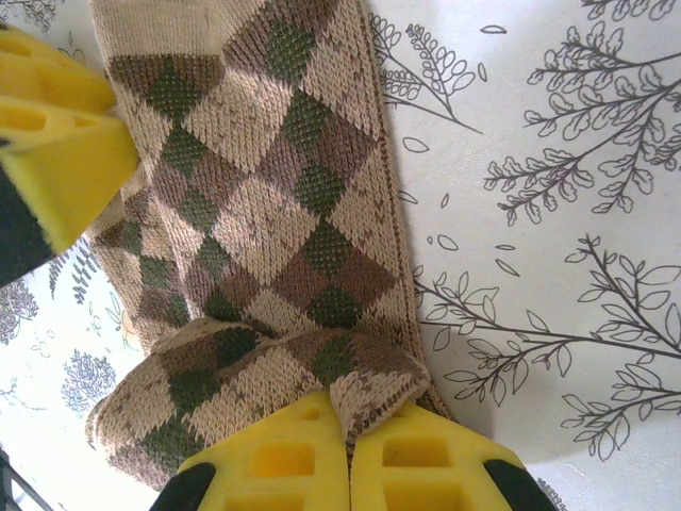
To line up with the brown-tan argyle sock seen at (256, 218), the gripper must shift left.
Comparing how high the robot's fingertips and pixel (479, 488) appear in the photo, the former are higher.
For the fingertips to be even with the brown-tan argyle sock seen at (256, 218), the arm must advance 35 mm.
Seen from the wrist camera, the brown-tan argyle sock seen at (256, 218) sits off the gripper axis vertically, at 34 mm up.
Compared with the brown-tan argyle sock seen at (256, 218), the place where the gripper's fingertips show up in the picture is lower.
